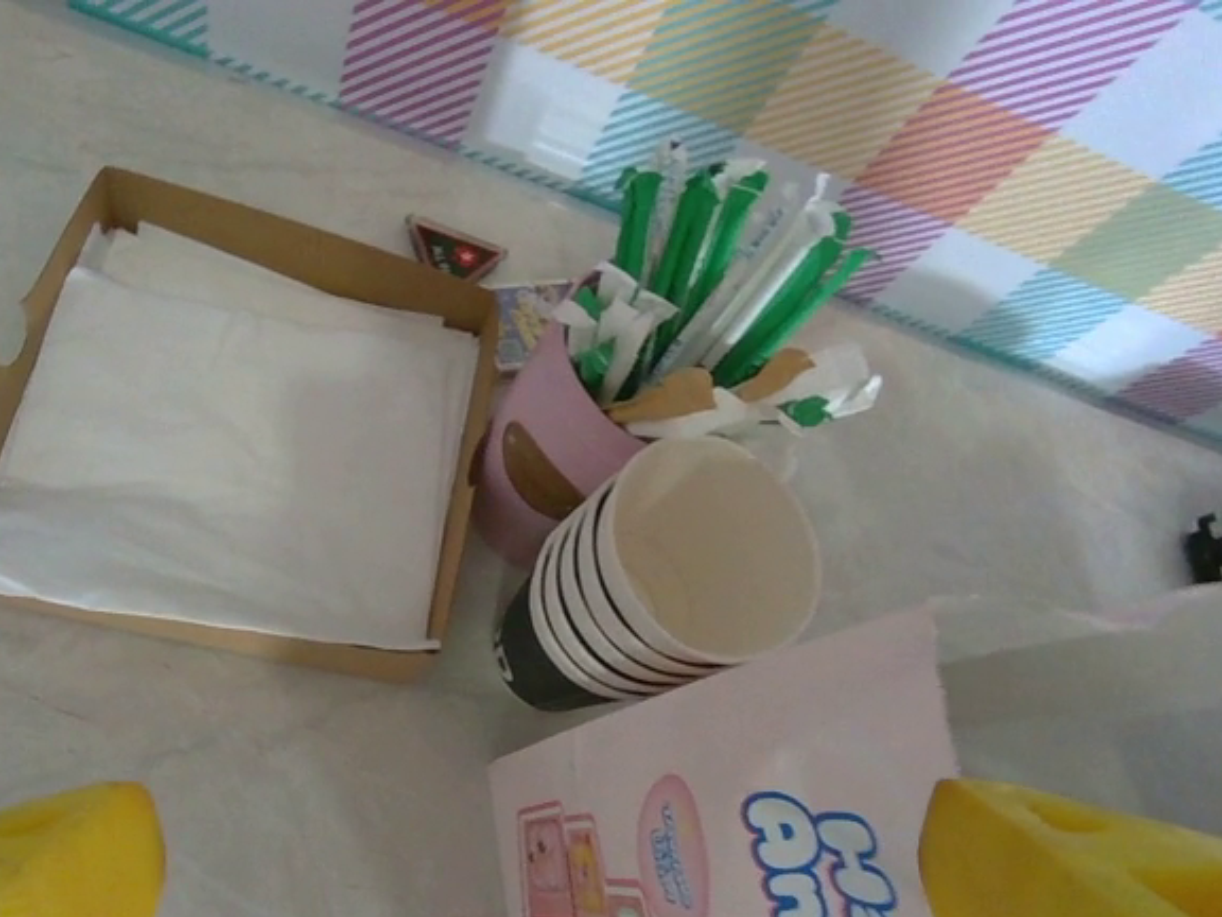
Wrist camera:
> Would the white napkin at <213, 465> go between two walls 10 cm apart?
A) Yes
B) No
B) No
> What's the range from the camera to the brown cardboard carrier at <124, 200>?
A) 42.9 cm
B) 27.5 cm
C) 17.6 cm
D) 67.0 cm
A) 42.9 cm
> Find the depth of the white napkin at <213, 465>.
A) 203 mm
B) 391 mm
B) 391 mm
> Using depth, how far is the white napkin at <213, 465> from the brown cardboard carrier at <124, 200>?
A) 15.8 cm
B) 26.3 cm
A) 15.8 cm
